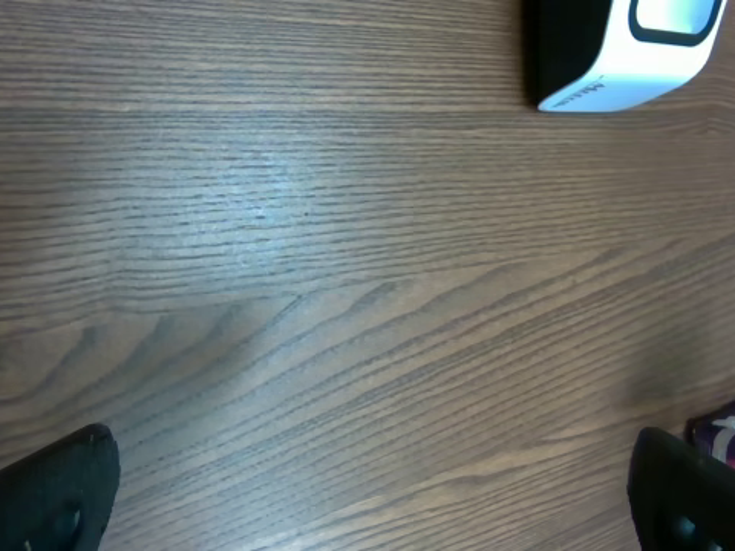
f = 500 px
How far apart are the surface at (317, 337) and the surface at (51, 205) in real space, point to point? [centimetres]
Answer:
Best guess: 13.2 centimetres.
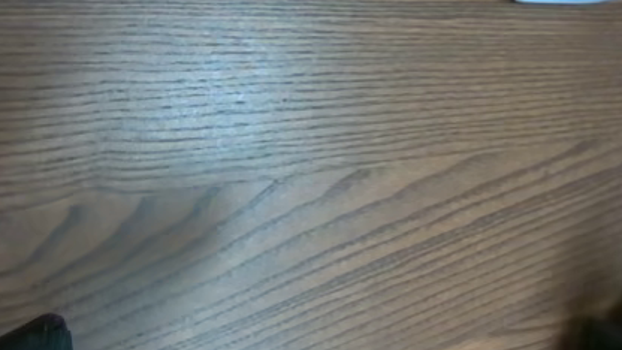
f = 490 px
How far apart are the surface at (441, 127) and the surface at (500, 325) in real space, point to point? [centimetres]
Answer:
Best guess: 14.1 centimetres.
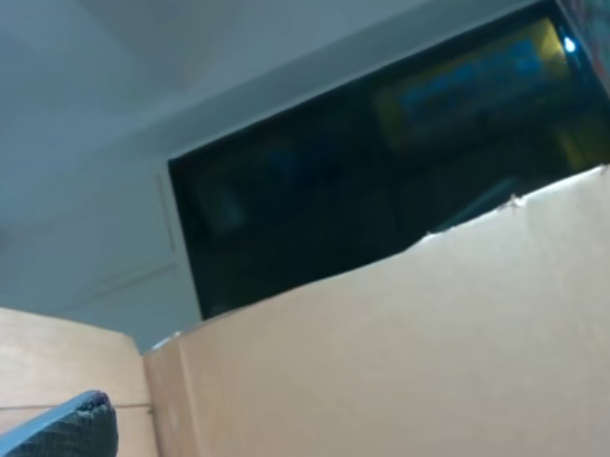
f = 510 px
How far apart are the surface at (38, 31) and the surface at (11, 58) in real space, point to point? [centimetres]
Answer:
Best guess: 22.7 centimetres.
